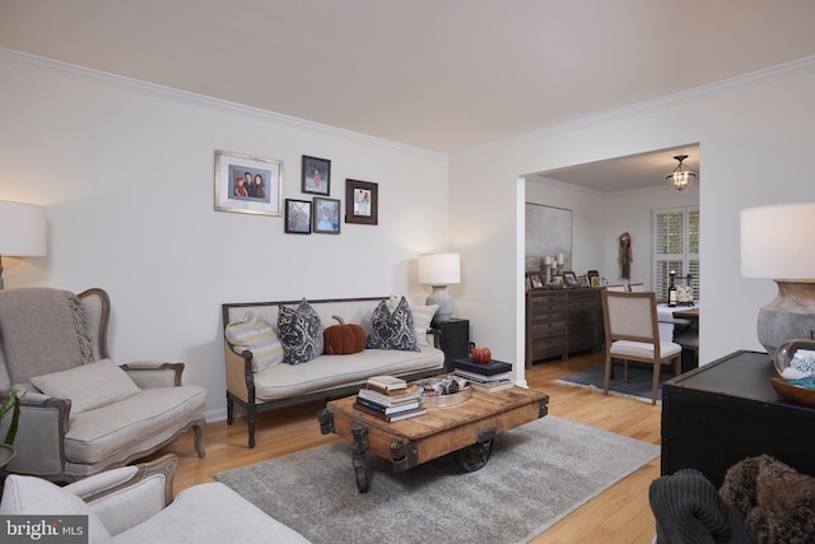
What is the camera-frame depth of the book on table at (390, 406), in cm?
242.5
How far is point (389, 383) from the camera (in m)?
2.539
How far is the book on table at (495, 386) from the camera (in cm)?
292.6
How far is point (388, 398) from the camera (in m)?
2.465
